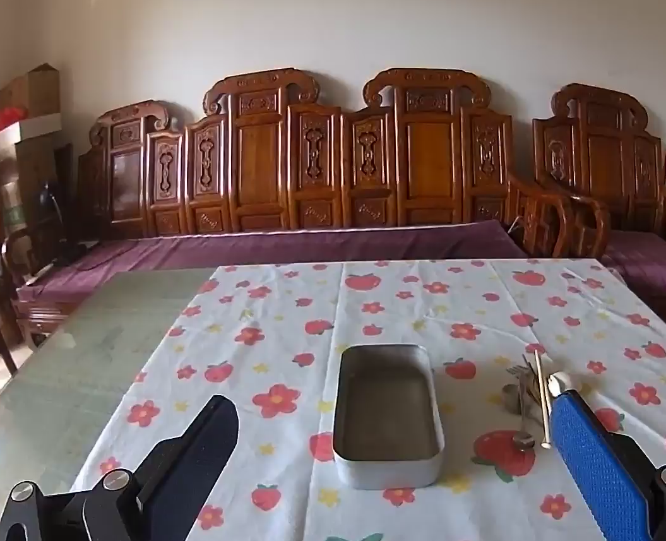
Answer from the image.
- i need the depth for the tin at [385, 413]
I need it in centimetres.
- Approximately 49.0 cm.
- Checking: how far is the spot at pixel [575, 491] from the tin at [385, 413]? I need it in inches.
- Somewhere around 10.5 in.
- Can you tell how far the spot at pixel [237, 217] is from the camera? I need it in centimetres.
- Estimated at 163.2 cm.
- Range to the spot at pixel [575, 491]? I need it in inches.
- About 12.7 in.
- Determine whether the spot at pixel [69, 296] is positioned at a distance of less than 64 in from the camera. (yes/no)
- Yes
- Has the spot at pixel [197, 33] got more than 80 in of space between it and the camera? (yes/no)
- No
